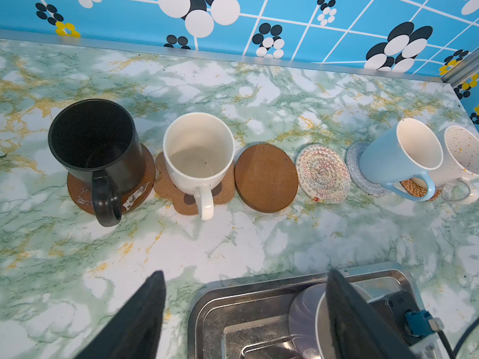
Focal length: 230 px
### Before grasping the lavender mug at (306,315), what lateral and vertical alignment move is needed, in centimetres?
7.6cm to the right, 19.7cm down

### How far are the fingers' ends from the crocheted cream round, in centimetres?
35.5cm

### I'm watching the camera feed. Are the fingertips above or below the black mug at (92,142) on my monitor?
below

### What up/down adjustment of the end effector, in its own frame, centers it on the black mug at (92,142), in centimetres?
4.3cm down

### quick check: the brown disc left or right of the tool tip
right

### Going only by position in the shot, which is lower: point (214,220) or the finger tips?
the finger tips

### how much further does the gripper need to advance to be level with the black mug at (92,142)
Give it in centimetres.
21.7cm

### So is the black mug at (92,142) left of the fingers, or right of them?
left

